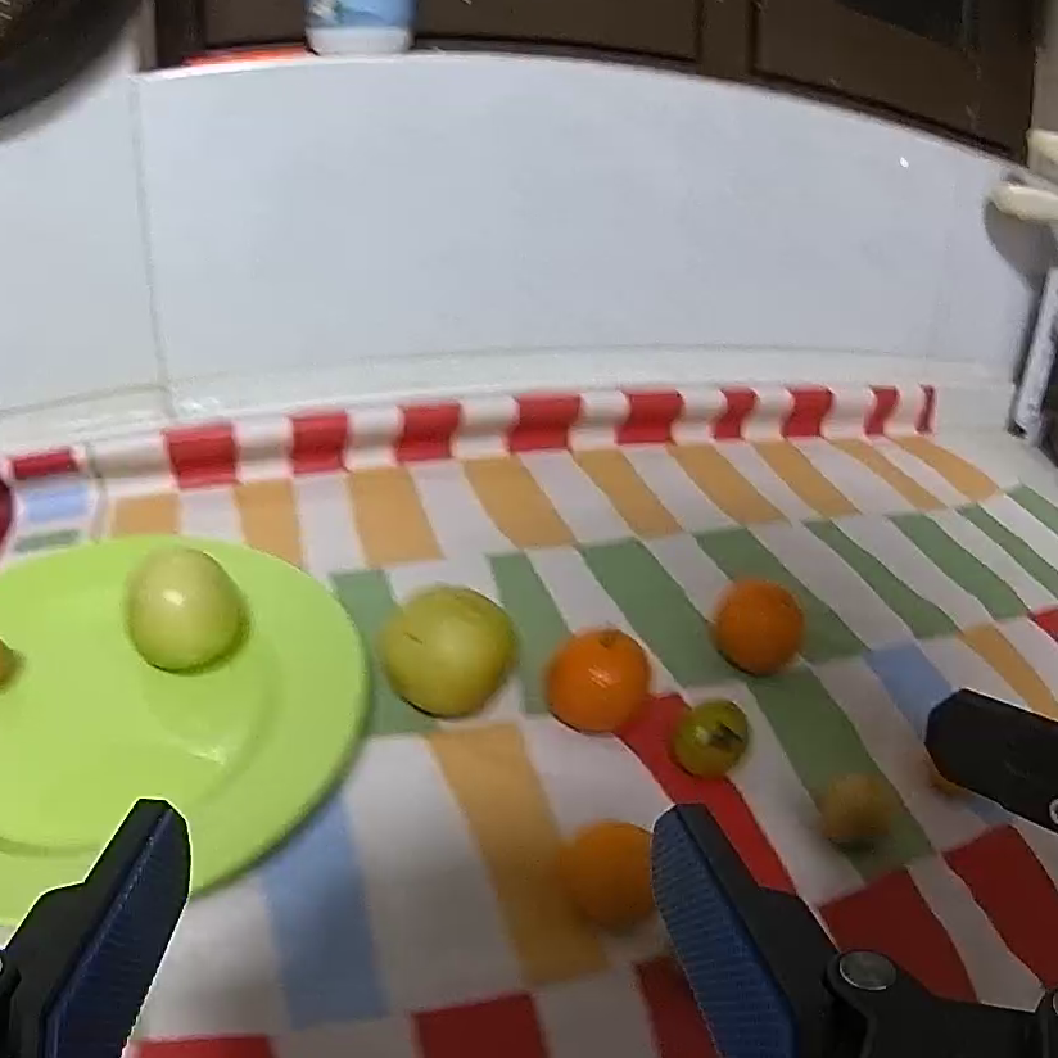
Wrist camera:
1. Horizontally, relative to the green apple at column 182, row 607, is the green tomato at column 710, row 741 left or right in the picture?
right
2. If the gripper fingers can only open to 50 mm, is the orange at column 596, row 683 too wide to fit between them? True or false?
false
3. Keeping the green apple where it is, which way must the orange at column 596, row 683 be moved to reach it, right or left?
left
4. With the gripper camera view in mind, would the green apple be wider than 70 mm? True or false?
false
